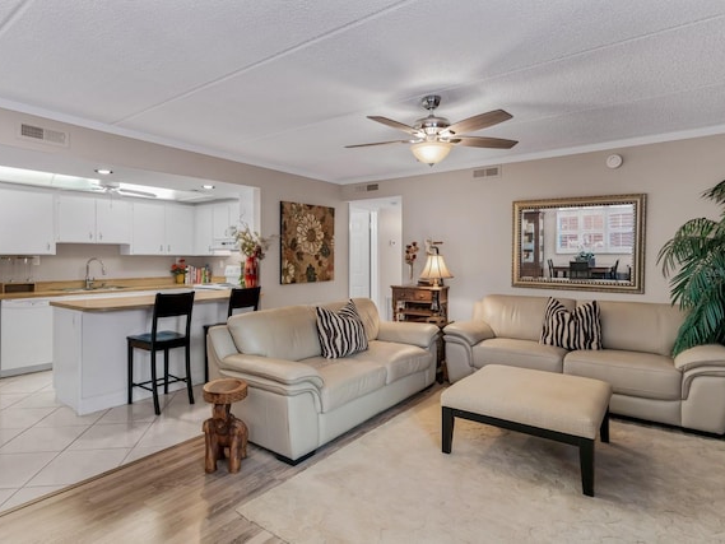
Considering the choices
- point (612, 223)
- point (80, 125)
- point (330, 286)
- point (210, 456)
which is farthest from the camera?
point (330, 286)

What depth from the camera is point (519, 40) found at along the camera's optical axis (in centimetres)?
230

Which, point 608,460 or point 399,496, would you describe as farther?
point 608,460

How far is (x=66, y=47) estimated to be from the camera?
2297mm

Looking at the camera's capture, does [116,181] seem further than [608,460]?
Yes

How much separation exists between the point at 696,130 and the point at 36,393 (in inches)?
261

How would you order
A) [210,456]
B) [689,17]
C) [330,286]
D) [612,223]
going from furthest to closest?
[330,286] > [612,223] > [210,456] > [689,17]

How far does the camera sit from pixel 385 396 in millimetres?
3634

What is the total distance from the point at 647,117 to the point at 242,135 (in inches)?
137

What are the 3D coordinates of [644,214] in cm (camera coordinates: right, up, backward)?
(269, 55, -425)

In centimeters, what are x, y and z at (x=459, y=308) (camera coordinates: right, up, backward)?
(119, -46, -540)

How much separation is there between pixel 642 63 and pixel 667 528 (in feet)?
8.34

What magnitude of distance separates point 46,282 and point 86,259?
1.92 feet

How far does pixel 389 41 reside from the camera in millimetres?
2295

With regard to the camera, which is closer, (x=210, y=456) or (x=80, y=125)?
(x=210, y=456)

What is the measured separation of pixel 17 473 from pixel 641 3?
13.9 ft

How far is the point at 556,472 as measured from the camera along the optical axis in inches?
109

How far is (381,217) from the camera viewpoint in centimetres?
778

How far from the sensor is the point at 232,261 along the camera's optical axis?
7058 mm

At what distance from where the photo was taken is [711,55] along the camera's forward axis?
8.25 feet

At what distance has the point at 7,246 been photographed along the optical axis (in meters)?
4.96

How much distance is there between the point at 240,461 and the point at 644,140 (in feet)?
14.7

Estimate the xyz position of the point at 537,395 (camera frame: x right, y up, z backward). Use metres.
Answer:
(1.12, -0.80, -2.83)
